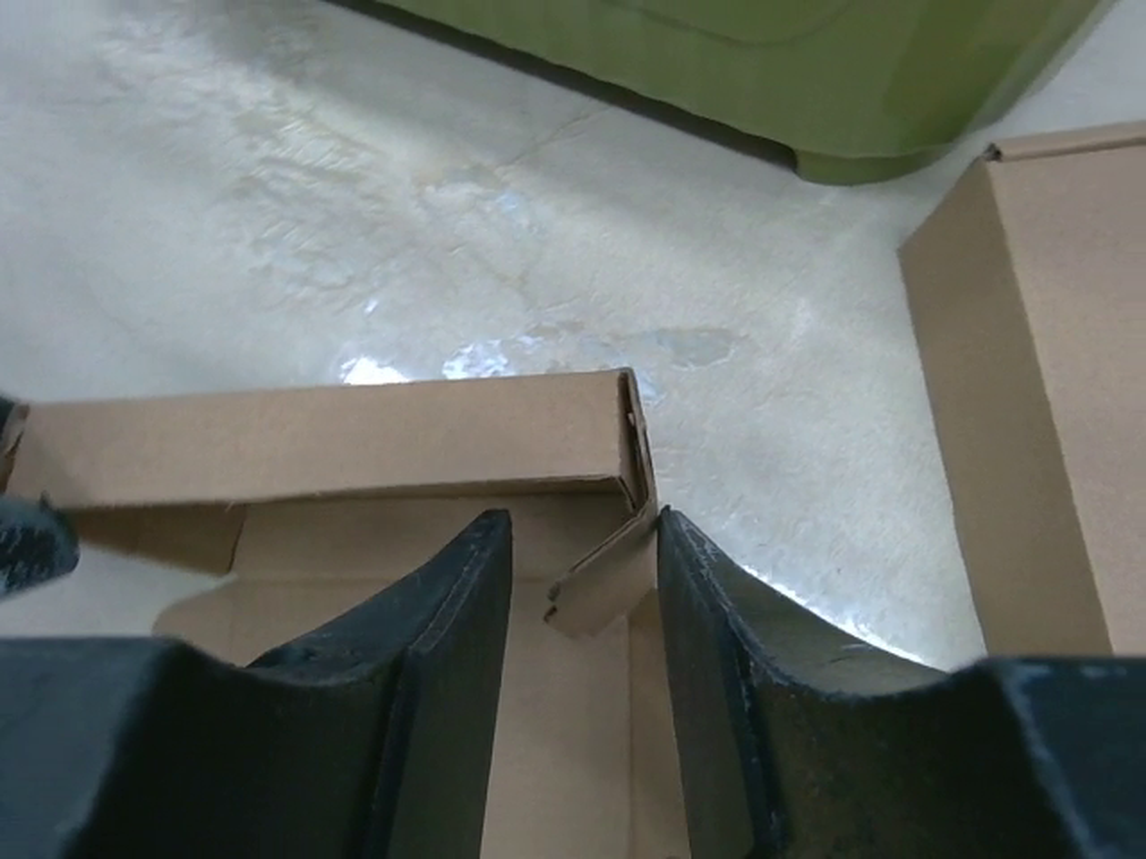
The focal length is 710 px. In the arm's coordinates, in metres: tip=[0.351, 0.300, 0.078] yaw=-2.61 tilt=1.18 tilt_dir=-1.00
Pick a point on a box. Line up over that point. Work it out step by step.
Box: at (1025, 269)
Spot straight below the gripper: (580, 525)
Error right in the picture ~ 0.107 m
Error up in the picture ~ 0.061 m
Picture right, in the arm's axes = (cos(yaw), sin(yaw)) = (cos(-2.61), sin(-2.61)) = (-0.862, -0.507)
Picture up, in the arm's axes = (-sin(yaw), cos(yaw)) = (0.507, -0.862)
Move = error right * picture right + error up * picture up = 0.107 * (-0.862, -0.507) + 0.061 * (0.507, -0.862) = (-0.061, -0.107) m
Target = tip + move = (0.351, 0.300) + (-0.061, -0.107) = (0.290, 0.193) m
Distance to move = sqrt((-0.061)**2 + (-0.107)**2) = 0.123 m
Lined up before moving (within 0.02 m)? 0.123 >= 0.02, so no
